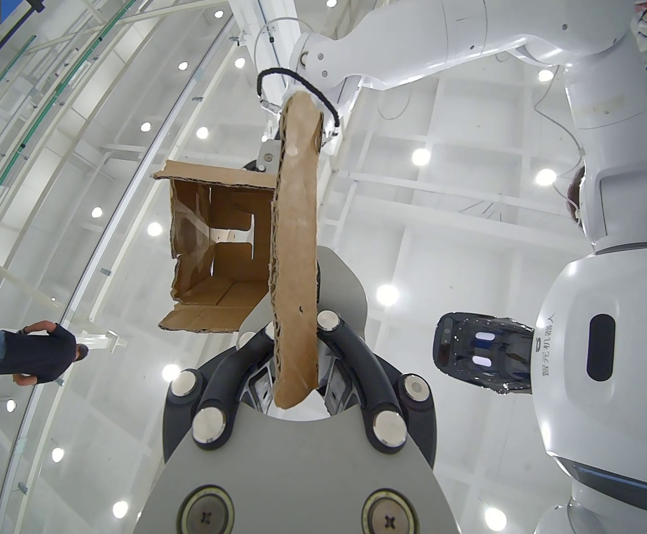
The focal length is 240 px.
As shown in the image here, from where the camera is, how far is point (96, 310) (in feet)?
11.78

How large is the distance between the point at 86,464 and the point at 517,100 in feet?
30.87

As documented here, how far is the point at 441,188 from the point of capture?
3.65 metres

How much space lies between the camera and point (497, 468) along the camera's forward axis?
2657 millimetres

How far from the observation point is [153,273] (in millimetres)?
4240

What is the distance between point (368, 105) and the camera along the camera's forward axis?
13.546 ft

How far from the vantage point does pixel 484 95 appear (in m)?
3.75

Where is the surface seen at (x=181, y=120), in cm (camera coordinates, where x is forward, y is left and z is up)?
(410.9, 215.6, 238.8)

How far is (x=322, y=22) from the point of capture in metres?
3.92

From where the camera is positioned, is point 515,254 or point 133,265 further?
point 133,265

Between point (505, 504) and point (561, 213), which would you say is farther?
point (561, 213)

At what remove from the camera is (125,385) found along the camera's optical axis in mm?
3917

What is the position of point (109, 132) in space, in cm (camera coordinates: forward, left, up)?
(451.9, 377.3, 244.0)

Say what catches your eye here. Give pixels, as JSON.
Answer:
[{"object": "carton", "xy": [294, 202]}]

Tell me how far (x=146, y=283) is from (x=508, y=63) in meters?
7.33

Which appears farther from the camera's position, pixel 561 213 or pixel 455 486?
pixel 561 213

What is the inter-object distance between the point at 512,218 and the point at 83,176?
24.370ft

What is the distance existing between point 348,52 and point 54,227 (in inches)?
245.04
